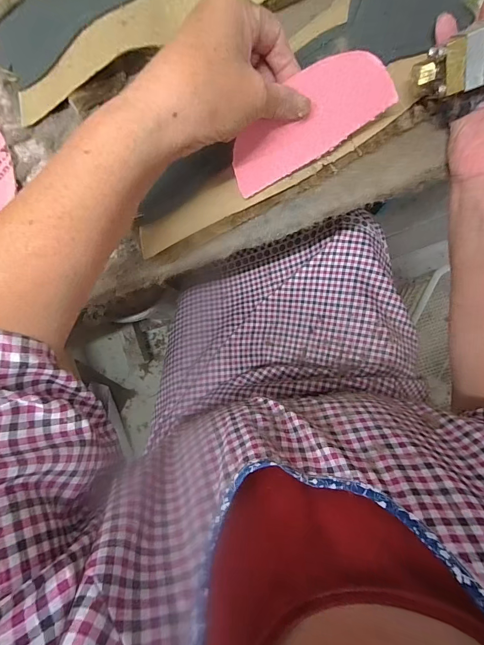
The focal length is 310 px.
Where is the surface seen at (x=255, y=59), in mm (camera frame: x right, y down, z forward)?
(10, -189, 224)

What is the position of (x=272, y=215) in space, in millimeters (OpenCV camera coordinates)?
(29, -101, 294)

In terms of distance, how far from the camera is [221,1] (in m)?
0.17

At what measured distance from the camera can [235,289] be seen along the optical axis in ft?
1.78

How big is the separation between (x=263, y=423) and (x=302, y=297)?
0.828 feet

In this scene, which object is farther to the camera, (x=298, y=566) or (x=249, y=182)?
(x=249, y=182)

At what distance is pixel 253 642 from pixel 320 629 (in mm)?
39

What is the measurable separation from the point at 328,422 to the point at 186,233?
8.42 inches

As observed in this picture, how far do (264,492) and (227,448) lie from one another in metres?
0.04

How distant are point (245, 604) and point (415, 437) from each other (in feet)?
0.56

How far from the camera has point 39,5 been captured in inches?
11.17

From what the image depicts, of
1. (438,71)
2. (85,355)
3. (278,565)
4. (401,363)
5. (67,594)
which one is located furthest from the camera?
(85,355)

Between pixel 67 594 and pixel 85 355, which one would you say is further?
pixel 85 355

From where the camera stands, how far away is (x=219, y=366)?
471 mm

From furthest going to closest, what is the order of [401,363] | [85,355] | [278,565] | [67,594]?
[85,355] > [401,363] > [278,565] > [67,594]

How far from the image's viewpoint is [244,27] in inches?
7.26

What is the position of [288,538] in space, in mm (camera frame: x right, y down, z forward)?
(33, 150, 216)

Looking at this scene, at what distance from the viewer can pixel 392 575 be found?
0.20 meters

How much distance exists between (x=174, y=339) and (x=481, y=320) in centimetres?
42.0

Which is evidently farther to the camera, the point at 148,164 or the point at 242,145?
the point at 242,145

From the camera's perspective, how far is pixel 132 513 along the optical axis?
20.1cm

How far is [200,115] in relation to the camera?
17.9 centimetres

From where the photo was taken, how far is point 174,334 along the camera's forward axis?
54.1cm
